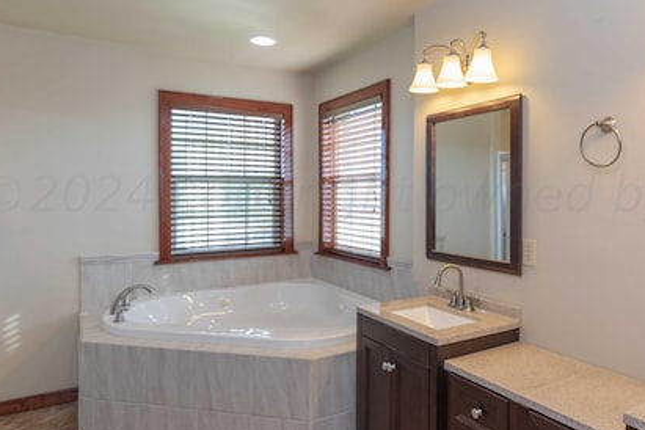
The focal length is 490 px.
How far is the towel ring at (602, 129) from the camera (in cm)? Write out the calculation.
Edges: (604, 117), (604, 169)
Physical size ~ 20.2 cm
Size in the image = 169 - 117 = 52 px
Distance from the camera = focal length * physical size / size in the image = 490 * 20.2 / 52 = 190.3 cm
